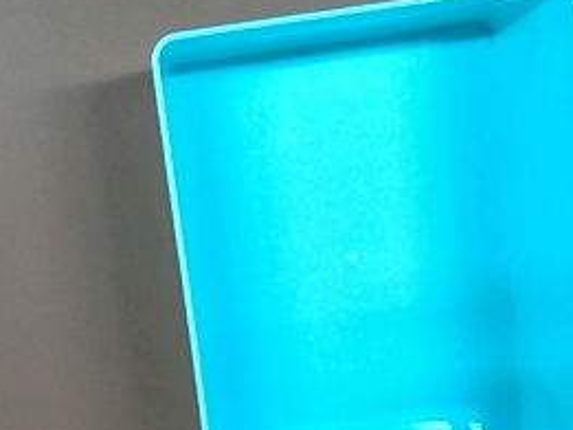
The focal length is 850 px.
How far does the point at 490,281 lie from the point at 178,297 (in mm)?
218

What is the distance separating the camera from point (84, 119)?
0.57 metres

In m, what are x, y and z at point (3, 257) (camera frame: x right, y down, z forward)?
(-0.196, 0.030, 0.569)

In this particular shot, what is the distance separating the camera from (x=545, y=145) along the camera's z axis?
0.57m

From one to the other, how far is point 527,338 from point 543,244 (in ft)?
0.24

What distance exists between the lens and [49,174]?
1.868 feet

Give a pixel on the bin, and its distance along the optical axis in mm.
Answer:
(361,12), 488 mm

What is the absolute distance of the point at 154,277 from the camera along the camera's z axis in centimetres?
58.9

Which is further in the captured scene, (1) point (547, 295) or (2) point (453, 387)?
(2) point (453, 387)

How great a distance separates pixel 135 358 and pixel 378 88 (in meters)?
0.25

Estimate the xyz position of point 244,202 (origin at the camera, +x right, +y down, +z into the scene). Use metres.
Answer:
(-0.030, -0.008, 0.594)

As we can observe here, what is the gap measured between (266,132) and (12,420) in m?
0.27

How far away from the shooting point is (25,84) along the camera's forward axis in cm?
56.1

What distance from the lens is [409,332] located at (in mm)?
623

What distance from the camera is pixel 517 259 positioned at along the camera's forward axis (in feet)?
2.04

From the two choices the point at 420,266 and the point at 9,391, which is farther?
the point at 420,266

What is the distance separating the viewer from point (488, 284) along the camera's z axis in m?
0.63
